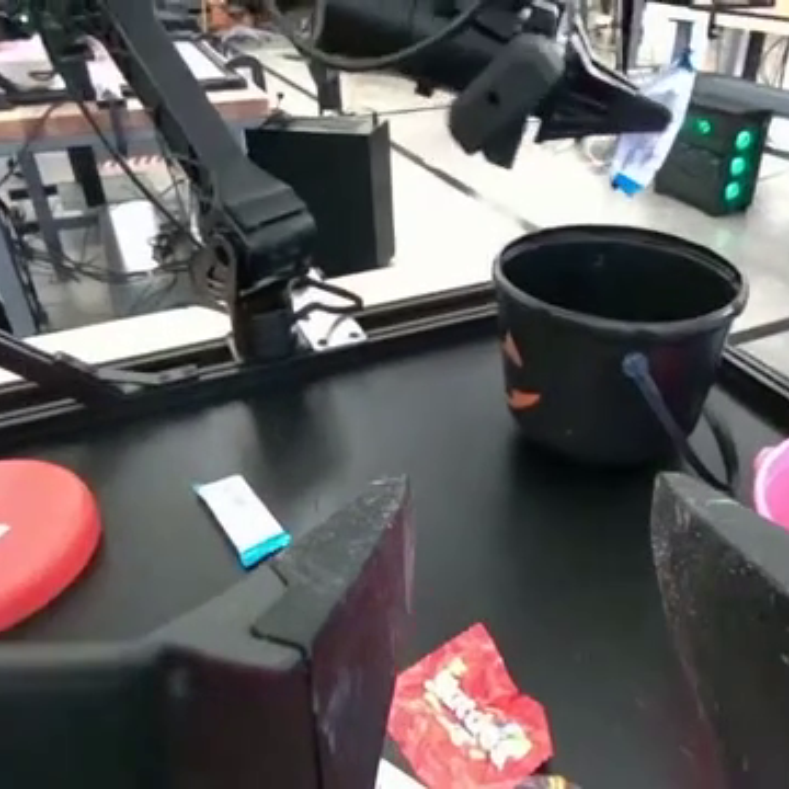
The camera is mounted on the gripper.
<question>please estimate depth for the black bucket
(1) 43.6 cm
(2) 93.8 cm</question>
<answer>1</answer>
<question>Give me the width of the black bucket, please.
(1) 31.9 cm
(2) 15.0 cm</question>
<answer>2</answer>
